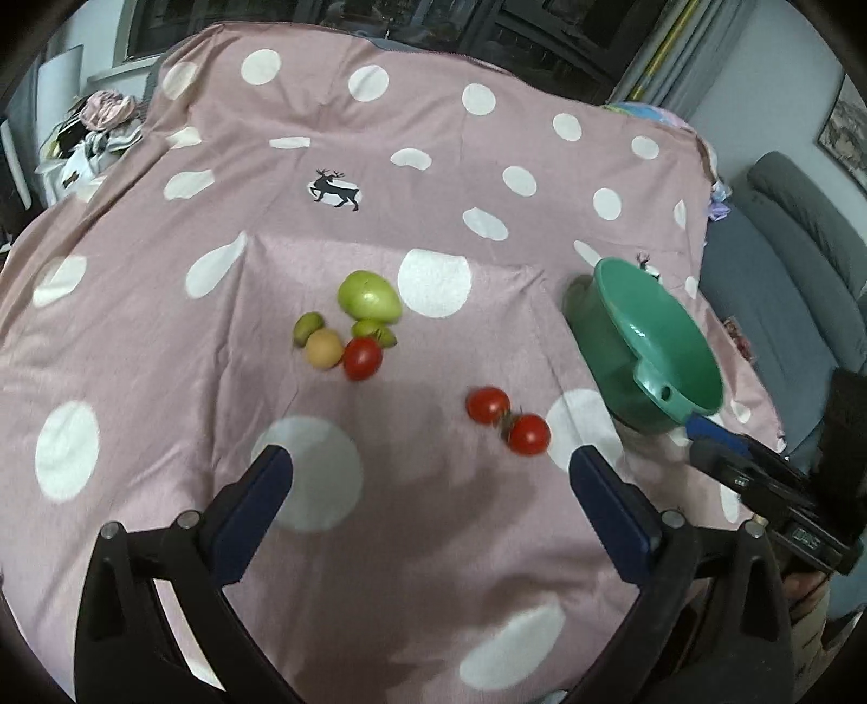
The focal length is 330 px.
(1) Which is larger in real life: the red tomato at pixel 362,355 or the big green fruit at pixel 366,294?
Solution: The big green fruit
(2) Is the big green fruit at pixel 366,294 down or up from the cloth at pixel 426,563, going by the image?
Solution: Up
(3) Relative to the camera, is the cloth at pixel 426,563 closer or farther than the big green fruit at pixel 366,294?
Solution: Closer
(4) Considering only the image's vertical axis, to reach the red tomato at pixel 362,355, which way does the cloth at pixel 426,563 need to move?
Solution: Up
